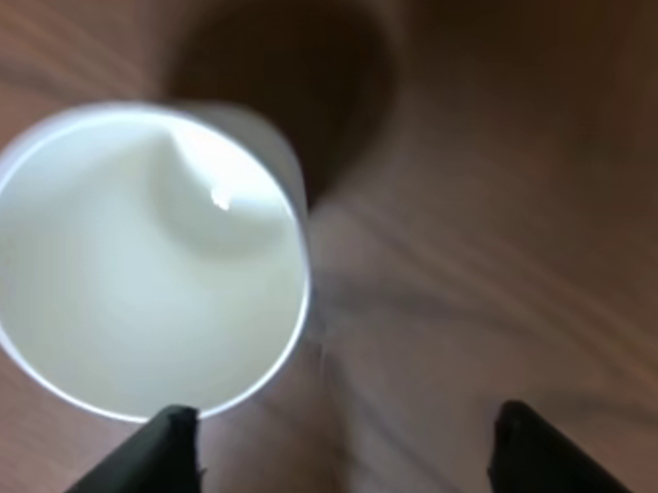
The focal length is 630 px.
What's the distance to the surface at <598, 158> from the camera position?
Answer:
8.2 inches from the camera.
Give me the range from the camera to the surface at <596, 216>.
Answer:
The depth is 8.5 inches.
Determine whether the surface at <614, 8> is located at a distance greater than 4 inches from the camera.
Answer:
Yes.
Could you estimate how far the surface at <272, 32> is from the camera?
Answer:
Depth: 8.0 inches.
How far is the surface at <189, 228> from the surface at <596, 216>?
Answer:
Straight line: 5.6 inches.
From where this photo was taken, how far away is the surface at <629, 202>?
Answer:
Around 8.4 inches.
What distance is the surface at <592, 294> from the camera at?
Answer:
Roughly 8.8 inches.
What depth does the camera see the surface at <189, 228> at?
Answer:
About 8.9 inches from the camera.
